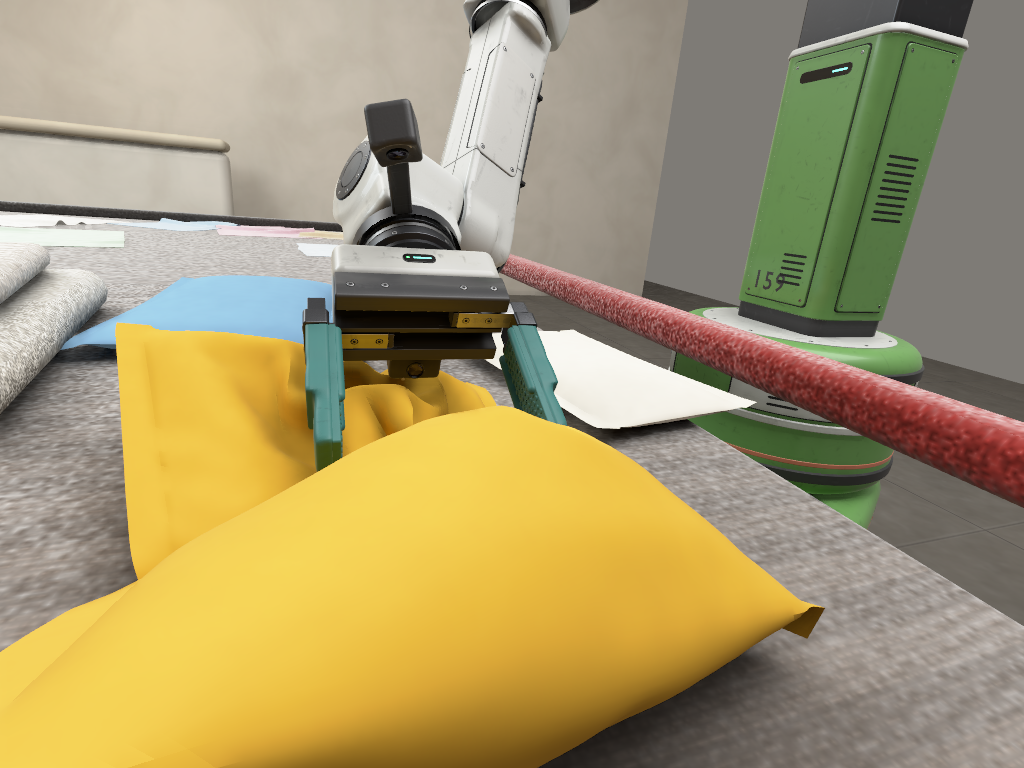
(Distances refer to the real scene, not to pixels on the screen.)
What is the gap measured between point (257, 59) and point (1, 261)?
3.439 m

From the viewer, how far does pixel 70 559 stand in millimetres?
233

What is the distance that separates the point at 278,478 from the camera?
0.240 meters

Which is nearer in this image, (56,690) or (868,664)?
(56,690)

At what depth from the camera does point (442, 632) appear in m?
0.091

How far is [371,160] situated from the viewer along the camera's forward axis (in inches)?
14.01

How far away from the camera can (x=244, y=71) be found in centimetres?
317.1

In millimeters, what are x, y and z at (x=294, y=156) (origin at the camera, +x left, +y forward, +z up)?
(1389, 3397, 1452)

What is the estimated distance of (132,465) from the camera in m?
0.227

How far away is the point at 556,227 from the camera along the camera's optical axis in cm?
413.0

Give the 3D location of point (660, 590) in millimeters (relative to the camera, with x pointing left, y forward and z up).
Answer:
(-39, 140, -54)

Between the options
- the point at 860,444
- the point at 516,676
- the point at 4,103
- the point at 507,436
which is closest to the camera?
the point at 516,676

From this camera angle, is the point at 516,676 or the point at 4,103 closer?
the point at 516,676

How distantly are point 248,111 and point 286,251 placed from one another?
246.6cm

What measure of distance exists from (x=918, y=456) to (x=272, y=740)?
490mm

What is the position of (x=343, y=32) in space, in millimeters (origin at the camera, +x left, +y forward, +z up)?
(1035, 3270, 2160)

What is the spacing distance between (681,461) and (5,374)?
453 mm

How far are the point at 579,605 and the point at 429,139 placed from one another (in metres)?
3.949

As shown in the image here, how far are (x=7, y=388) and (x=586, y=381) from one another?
405 millimetres

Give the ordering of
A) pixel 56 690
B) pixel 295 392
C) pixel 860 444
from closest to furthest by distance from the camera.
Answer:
pixel 56 690, pixel 295 392, pixel 860 444

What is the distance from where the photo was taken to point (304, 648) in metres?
0.077

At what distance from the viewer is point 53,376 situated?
0.435 meters

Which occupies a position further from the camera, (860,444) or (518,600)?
(860,444)
